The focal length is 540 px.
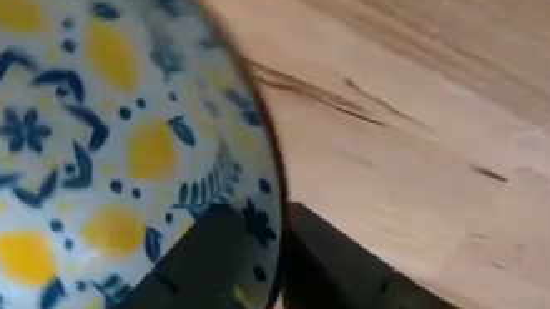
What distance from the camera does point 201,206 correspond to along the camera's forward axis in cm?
11.6

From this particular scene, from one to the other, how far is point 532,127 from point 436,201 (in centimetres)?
3.3

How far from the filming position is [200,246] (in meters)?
0.084

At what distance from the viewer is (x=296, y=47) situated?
0.475 feet

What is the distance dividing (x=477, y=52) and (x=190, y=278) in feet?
0.363

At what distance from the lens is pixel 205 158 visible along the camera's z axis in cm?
11.4

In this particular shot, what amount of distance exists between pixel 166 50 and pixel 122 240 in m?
0.043

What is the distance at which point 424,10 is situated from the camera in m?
0.145

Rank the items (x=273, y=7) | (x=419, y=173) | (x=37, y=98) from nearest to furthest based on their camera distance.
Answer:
1. (x=37, y=98)
2. (x=273, y=7)
3. (x=419, y=173)

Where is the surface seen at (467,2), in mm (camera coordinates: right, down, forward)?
(49, -40, 146)

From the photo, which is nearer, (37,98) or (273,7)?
(37,98)

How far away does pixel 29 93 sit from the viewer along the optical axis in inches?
4.29

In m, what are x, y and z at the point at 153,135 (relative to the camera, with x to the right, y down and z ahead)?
(-0.026, -0.004, 0.113)

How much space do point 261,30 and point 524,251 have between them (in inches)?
4.21

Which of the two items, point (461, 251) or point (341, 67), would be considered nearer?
point (341, 67)

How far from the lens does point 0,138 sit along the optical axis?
110mm

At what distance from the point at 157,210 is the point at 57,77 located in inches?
1.40

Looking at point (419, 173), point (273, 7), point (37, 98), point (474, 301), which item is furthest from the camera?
point (474, 301)

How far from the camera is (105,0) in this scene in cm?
10.5

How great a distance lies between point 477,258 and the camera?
0.177 metres

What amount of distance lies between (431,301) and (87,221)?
2.99 inches

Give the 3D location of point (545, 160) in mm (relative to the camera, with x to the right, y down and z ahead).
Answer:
(77, 1, 167)
